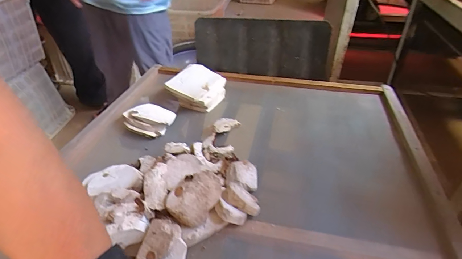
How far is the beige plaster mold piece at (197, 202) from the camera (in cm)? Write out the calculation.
Opposite edges: (211, 171), (179, 223)
True size: about 9.0 cm
Size in pixels = sqrt((211 - 179)^2 + (223 - 171)^2) = 61 px
Focal length: about 290 px
Depth = focal length * true size / size in pixels = 290 * 9.0 / 61 = 42.8 cm
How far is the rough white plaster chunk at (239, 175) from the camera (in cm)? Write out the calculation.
Opposite edges: (225, 176), (257, 176)
True size: about 5.7 cm
Size in pixels = 257 - 225 = 32 px
Depth = focal length * true size / size in pixels = 290 * 5.7 / 32 = 51.7 cm
